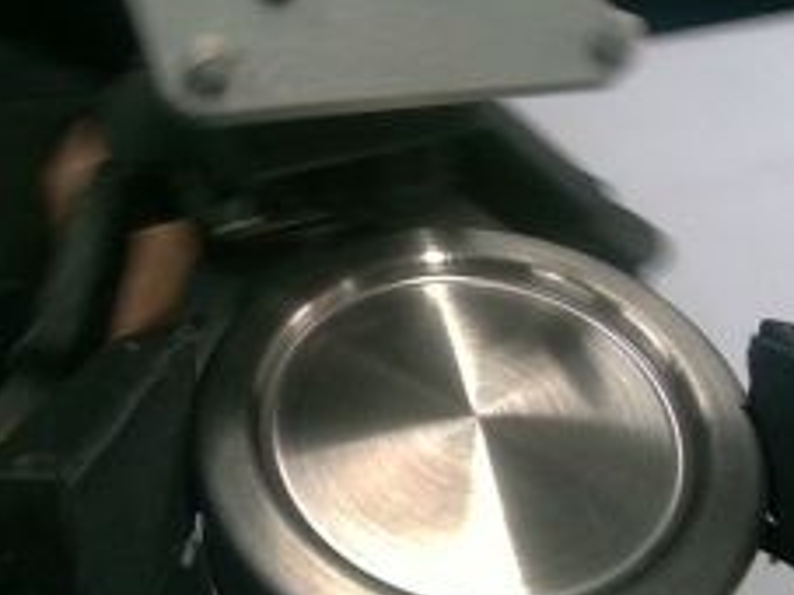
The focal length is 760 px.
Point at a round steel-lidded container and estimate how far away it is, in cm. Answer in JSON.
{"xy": [484, 502], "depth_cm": 7.9}
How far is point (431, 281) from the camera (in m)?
0.096
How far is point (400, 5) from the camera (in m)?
0.090
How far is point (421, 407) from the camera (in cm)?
8.6
